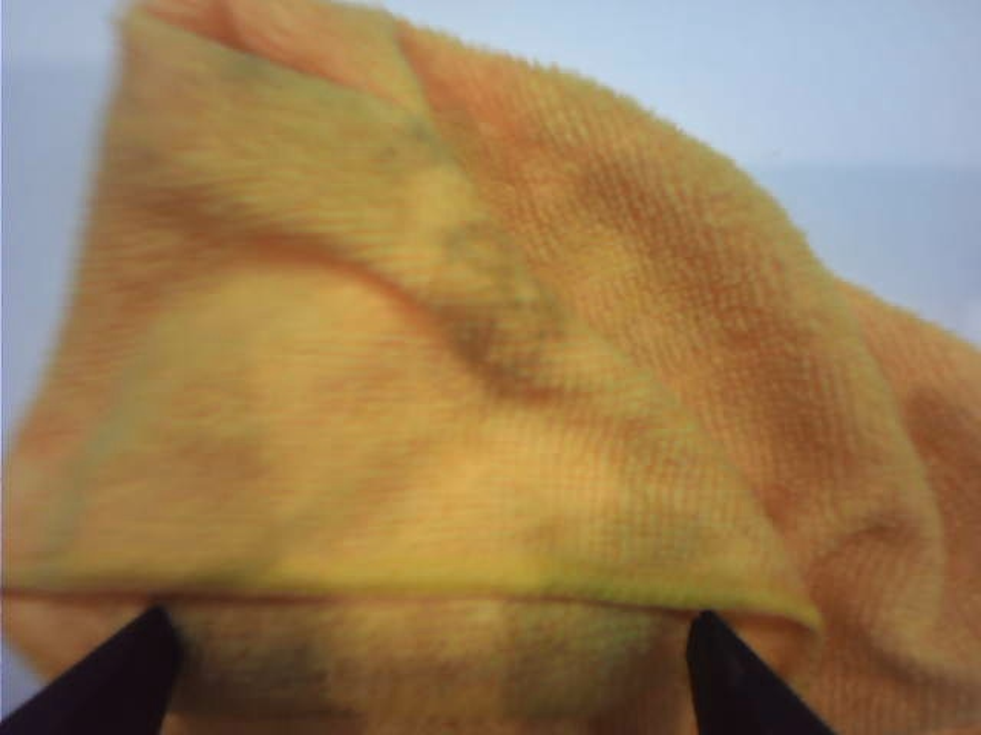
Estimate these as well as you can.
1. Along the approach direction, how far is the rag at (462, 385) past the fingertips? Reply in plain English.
Projected onto the approach axis, the distance from the fingertips to the rag at (462, 385) comes to 1.2 in.
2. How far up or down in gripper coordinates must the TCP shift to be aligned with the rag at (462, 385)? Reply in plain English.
The up/down move of the end effector in its own frame that lines it up with the rag at (462, 385) is 0.8 in up.
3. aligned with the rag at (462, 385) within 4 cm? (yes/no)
Yes.
